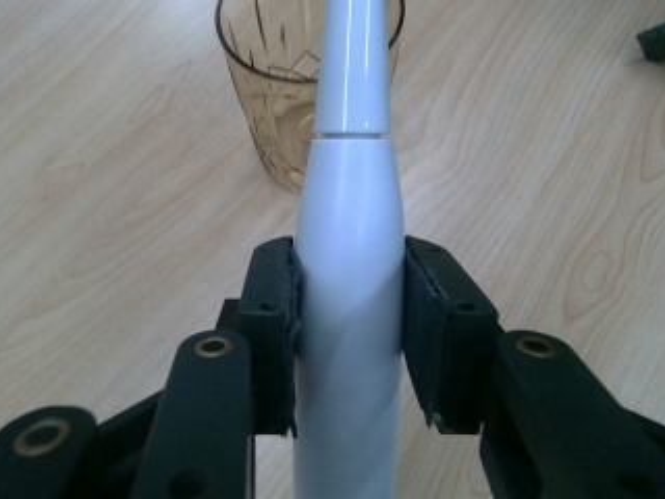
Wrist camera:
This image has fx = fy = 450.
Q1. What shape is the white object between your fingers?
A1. It is a long, rounded shape that narrows toward the far end.

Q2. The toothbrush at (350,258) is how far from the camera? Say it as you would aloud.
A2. Nine centimetres.

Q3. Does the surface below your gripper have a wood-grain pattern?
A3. Yes, it does.

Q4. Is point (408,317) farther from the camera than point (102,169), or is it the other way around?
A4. Point (102,169).

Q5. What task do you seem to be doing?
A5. Moving a white toothbrush-like object to or from a glass.

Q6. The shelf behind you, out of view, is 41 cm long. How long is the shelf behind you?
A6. The shelf behind you is 41 cm long.

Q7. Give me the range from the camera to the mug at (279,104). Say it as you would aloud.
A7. Eighteen centimetres.

